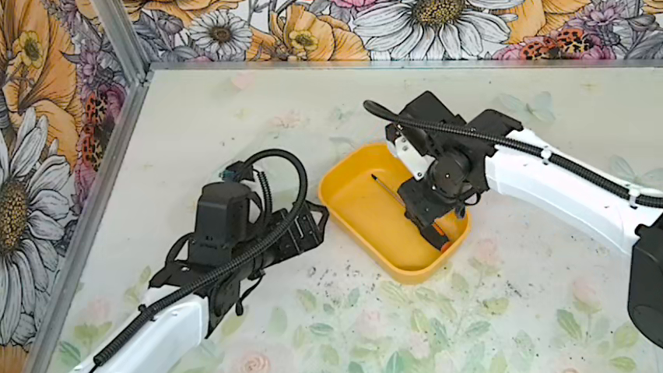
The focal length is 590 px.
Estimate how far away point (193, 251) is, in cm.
68.0
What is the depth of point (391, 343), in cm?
87.4
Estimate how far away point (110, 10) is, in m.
1.14
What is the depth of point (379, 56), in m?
1.27
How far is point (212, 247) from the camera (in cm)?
67.6
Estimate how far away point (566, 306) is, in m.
0.91
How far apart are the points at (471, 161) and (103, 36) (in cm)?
84.7
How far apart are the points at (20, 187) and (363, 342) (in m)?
0.57
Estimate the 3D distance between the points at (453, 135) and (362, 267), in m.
0.38
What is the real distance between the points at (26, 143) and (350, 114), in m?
0.54
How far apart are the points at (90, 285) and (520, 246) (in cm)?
69.4
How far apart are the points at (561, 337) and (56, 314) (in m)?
0.80
